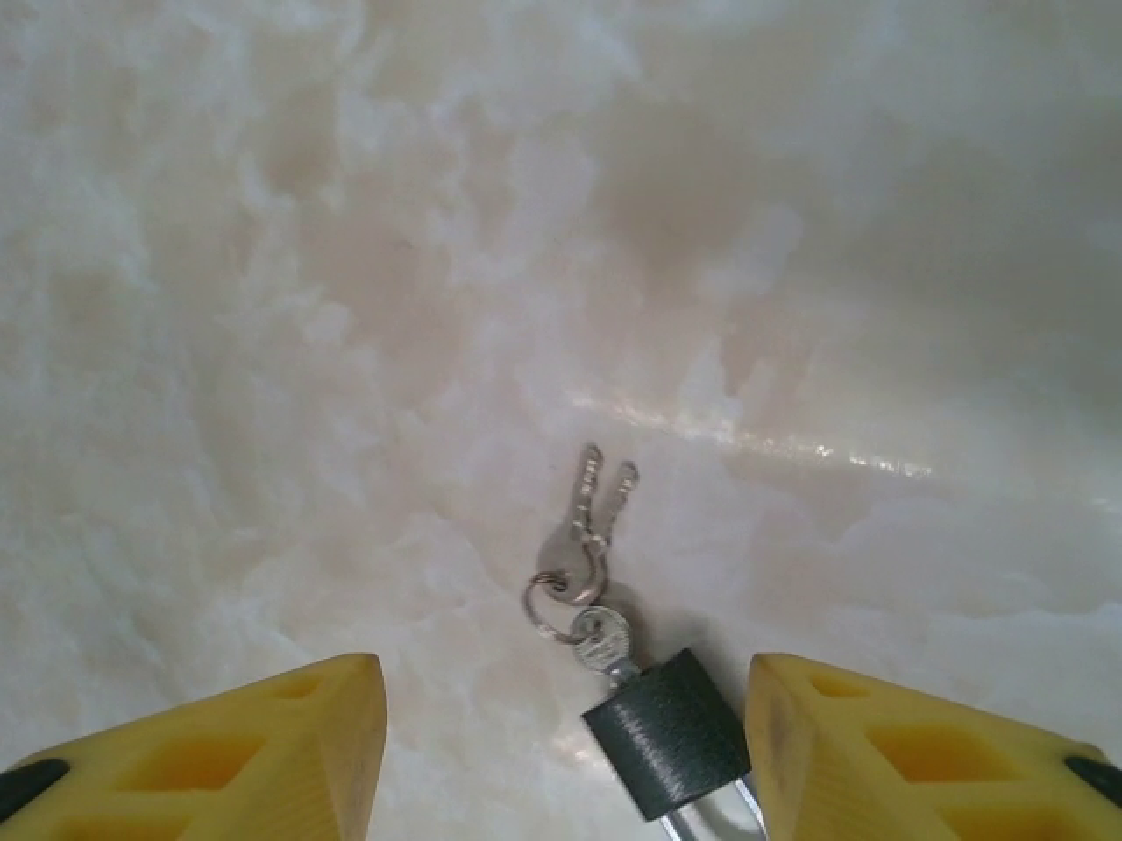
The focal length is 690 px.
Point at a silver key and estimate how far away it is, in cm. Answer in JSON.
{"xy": [602, 631], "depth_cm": 17.3}
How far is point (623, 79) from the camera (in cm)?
16.3
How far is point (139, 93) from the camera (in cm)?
26.6
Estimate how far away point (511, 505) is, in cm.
18.7
